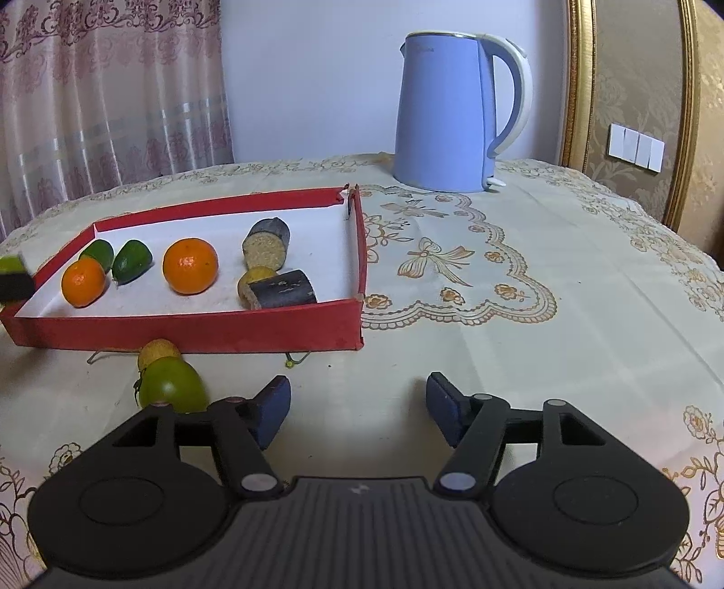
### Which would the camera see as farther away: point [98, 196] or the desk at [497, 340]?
Point [98, 196] is the farther one.

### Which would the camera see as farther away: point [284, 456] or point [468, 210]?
Point [468, 210] is the farther one.

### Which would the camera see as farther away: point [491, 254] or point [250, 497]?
Point [491, 254] is the farther one.

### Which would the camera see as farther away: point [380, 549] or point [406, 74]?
Point [406, 74] is the farther one.

